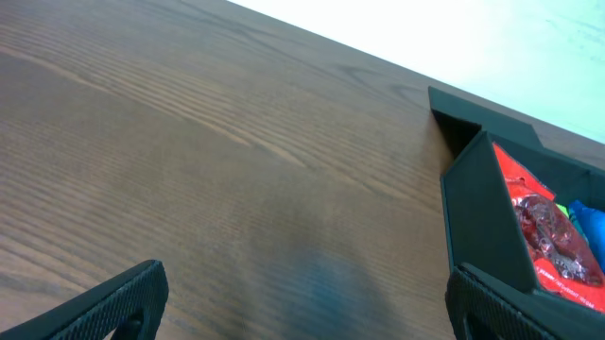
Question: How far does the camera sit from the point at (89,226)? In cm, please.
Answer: 22.4 cm

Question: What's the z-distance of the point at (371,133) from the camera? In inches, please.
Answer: 15.6 in

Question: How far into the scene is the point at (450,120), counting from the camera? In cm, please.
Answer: 47.0 cm

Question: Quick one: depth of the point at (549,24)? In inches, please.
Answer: 19.3 in

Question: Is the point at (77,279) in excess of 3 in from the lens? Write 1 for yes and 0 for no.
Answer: 1

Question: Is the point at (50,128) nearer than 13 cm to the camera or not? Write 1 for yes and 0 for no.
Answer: 0

